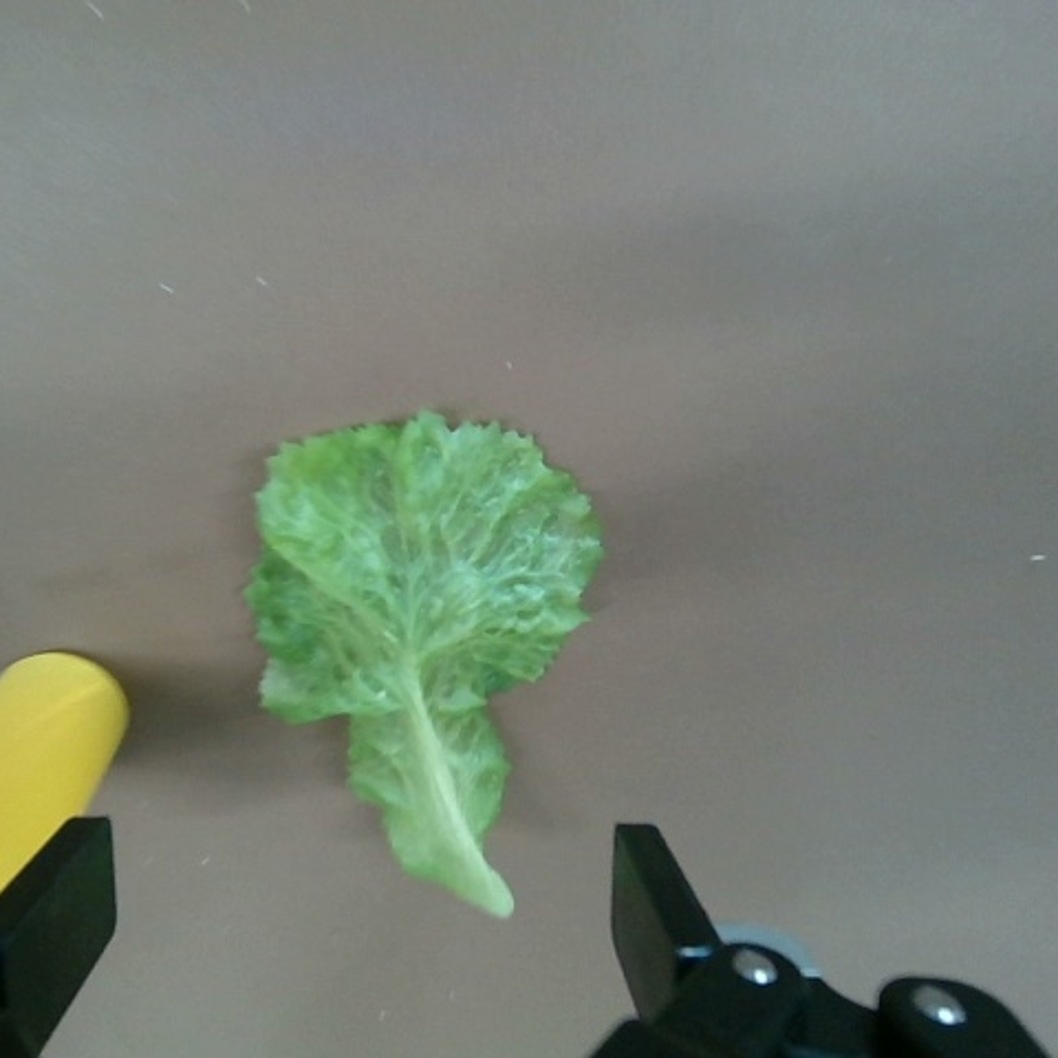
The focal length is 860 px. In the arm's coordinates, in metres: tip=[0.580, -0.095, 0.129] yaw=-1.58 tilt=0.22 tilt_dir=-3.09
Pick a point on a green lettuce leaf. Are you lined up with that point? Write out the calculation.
Green lettuce leaf: at (428, 560)
Going straight down, the gripper lands at: (382, 600)
Gap right in the image ≈ 0.015 m
Gap up in the image ≈ 0.011 m
Image right, in the arm's axes = (cos(yaw), sin(yaw)) = (cos(-1.58), sin(-1.58)) = (-0.009, -1.000)
Image up, in the arm's axes = (-sin(yaw), cos(yaw)) = (1.000, -0.009)
Move = gap right × image right + gap up × image up = 0.015 × (-0.009, -1.000) + 0.011 × (1.000, -0.009) = (0.011, -0.015) m
Target = tip + move = (0.580, -0.095) + (0.011, -0.015) = (0.591, -0.110) m
Distance to move = √(0.011² + (-0.015)²) = 0.019 m
Lined up (within 0.02 m)? 0.019 < 0.02, so yes
